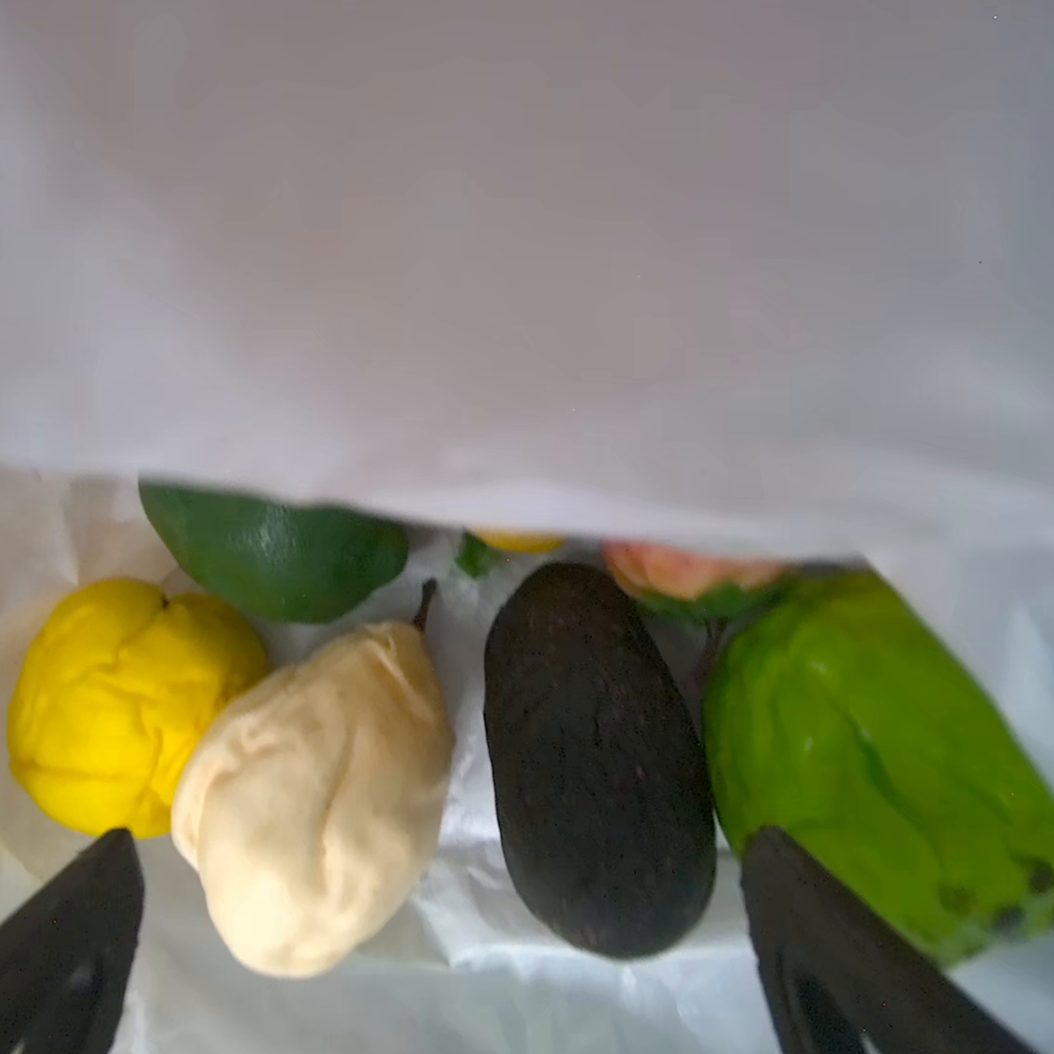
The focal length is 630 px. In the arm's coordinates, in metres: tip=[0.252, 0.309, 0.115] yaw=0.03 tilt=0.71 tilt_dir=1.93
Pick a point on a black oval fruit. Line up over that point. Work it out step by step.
Black oval fruit: at (598, 765)
Going straight down, the gripper lands at: (509, 794)
Error right in the image ≈ 0.020 m
Error up in the image ≈ 0.007 m
Image right, in the arm's axes = (cos(yaw), sin(yaw)) = (cos(0.03), sin(0.03)) = (1.000, 0.030)
Image up, in the arm's axes = (-sin(yaw), cos(yaw)) = (-0.030, 1.000)
Move = error right * image right + error up * image up = 0.020 * (1.000, 0.030) + 0.007 * (-0.030, 1.000) = (0.020, 0.008) m
Goal = tip + move = (0.252, 0.309) + (0.020, 0.008) = (0.272, 0.317) m
Length of the move = sqrt(0.020^2 + 0.008^2) = 0.022 m
Lined up before the move (within 0.02 m)? 0.022 >= 0.02, so no
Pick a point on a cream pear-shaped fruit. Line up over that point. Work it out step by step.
Cream pear-shaped fruit: at (318, 803)
Going straight down, the gripper lands at: (509, 794)
Error right in the image ≈ -0.040 m
Error up in the image ≈ -0.001 m
Image right, in the arm's axes = (cos(yaw), sin(yaw)) = (cos(0.03), sin(0.03)) = (1.000, 0.030)
Image up, in the arm's axes = (-sin(yaw), cos(yaw)) = (-0.030, 1.000)
Move = error right * image right + error up * image up = -0.040 * (1.000, 0.030) + (-0.001) * (-0.030, 1.000) = (-0.040, -0.002) m
Goal = tip + move = (0.252, 0.309) + (-0.040, -0.002) = (0.212, 0.307) m
Length of the move = sqrt((-0.040)^2 + (-0.002)^2) = 0.040 m
Lined up before the move (within 0.02 m)? 0.040 >= 0.02, so no
